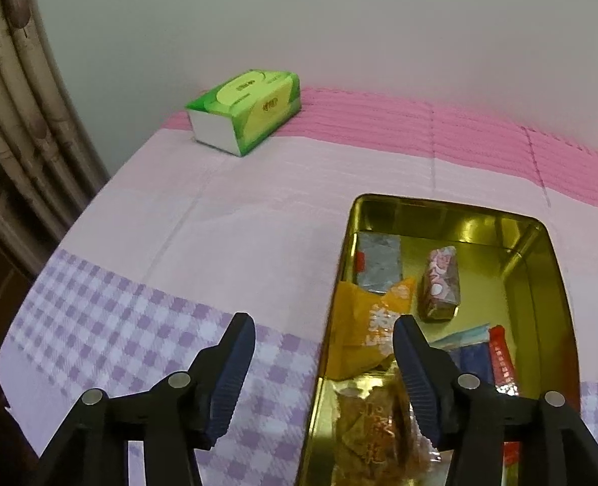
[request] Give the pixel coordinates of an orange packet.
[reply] (367, 316)
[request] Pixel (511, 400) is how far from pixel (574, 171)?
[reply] 17.6 inches
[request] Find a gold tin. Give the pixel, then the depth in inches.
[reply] (548, 281), 7.5 inches
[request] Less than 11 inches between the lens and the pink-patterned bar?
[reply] yes
